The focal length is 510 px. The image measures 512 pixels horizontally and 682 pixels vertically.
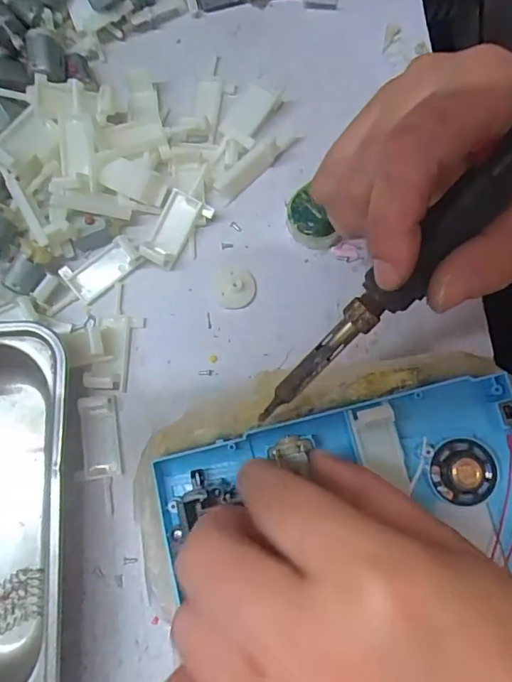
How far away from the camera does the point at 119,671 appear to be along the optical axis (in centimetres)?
24.5

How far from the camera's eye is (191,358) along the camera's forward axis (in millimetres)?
276

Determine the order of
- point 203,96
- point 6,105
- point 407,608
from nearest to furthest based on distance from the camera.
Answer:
point 407,608, point 6,105, point 203,96

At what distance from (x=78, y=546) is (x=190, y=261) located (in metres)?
0.160

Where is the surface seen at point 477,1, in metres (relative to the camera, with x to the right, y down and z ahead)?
(0.277, -0.425, 0.637)

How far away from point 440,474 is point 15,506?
0.683 feet

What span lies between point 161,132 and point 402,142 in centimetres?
16.7

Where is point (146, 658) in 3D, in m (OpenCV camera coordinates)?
(-0.053, 0.153, 0.246)

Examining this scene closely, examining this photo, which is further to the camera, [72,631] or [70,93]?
[70,93]

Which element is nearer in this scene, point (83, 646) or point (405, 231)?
point (405, 231)

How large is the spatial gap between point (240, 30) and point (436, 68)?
0.618ft

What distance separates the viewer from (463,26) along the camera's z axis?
67.1cm

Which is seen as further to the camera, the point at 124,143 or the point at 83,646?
the point at 124,143

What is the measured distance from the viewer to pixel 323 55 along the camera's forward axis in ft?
1.011

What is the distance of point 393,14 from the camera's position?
31.4cm

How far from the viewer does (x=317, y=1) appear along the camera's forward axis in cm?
31.3

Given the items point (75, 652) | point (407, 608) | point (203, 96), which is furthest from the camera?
point (203, 96)

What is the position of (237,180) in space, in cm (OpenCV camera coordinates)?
(-1.1, -9.1, 28.6)

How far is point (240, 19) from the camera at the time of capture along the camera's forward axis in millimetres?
315

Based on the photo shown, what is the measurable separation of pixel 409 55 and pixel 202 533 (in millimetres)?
306

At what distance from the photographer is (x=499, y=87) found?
0.504 feet

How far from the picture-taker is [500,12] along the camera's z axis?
67.2cm

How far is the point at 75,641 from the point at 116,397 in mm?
119
